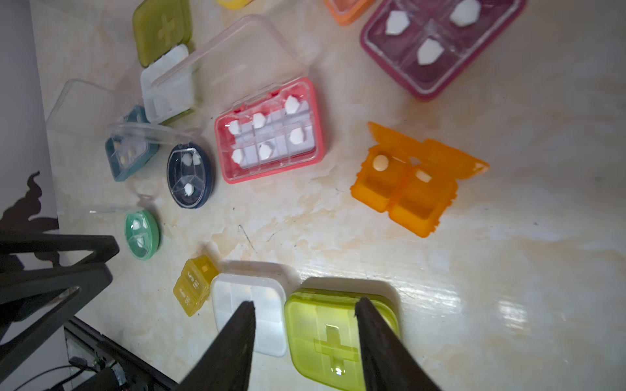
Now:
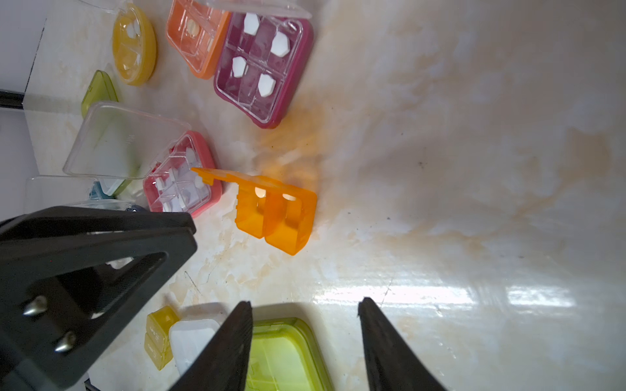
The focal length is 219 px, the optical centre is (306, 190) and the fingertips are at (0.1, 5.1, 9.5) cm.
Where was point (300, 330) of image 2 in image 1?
[391, 308]
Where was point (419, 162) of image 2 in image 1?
[596, 177]
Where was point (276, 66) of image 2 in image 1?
[453, 34]
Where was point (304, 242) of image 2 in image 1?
[434, 226]
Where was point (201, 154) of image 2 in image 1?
[315, 107]
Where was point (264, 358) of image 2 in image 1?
[346, 327]
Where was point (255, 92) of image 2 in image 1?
[413, 56]
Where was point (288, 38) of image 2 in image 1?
[481, 8]
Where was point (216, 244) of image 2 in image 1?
[292, 206]
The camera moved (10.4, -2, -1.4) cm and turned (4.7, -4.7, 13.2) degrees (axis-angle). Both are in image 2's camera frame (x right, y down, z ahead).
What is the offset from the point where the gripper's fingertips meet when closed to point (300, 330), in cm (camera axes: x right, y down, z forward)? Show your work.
Same point in image 1: (391, 308)
Lens distortion: small
With the camera's turn undone = (391, 308) rotated by (-4.7, 4.7, -13.2) degrees = (446, 311)
Disparity in x = 446 - 300 = 146 px
Pixels from centre = 446 - 306 = 140 px
Depth = (focal length · move right - pixels from centre · move ahead) / disparity = (219 · 10.4 - 140 · (-1.4)) / 146 = (2277.6 - (-196)) / 146 = 2473.6 / 146 = 16.9 cm
Right of the camera ≈ -0.4 cm
Down from the camera ≈ 10.1 cm
Offset = (right, down, depth) - fingertips = (-0.4, 10.1, 16.9) - (0.1, 5.1, 9.5) = (-0.5, 5.0, 7.4) cm
Between the fingers? no
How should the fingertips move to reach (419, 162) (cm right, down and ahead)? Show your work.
Same point in image 1: (596, 177)
Lens distortion: small
With the camera's turn undone = (596, 177) rotated by (-4.7, 4.7, -13.2) degrees = (636, 119)
Disparity in x = 636 - 419 = 217 px
Pixels from centre = 636 - 306 = 330 px
Depth = (focal length · move right - pixels from centre · move ahead) / disparity = (219 · 10.4 - 330 · (-1.4)) / 217 = (2277.6 - (-462)) / 217 = 2739.6 / 217 = 12.6 cm
Right of the camera = (x - centre x) · depth / focal length = (419 - 306) · 12.6 / 219 = 6.5 cm
Down from the camera = (y - centre y) · depth / focal length = (162 - 190) · 12.6 / 219 = -1.6 cm
Offset = (right, down, depth) - fingertips = (6.5, -1.6, 12.6) - (0.1, 5.1, 9.5) = (6.4, -6.7, 3.1) cm
Between the fingers? no
